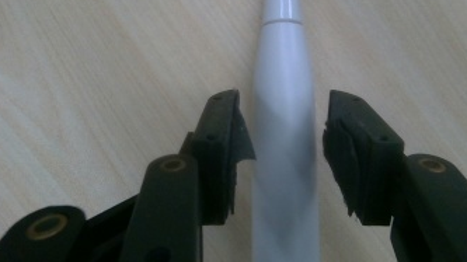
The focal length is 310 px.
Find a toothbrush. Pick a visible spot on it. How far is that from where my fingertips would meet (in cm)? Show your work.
Where the fingertips would meet: pixel (278, 111), depth ~ 11.2 cm
Toothbrush: pixel (285, 185), depth ~ 8.9 cm
Ahead = object depth - fingertip depth = 8.9 - 11.2 = -2.3 cm
Right of the fingertips ~ 0.0 cm
Down from the fingertips ~ 2.0 cm
Straight-line distance = sqrt(ahead**2 + right**2 + down**2) = sqrt((-2.3)**2 + 0.0**2 + 2.0**2) = 3.0 cm
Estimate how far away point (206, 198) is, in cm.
7.1
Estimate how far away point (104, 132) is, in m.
0.13
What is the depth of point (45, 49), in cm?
13.0
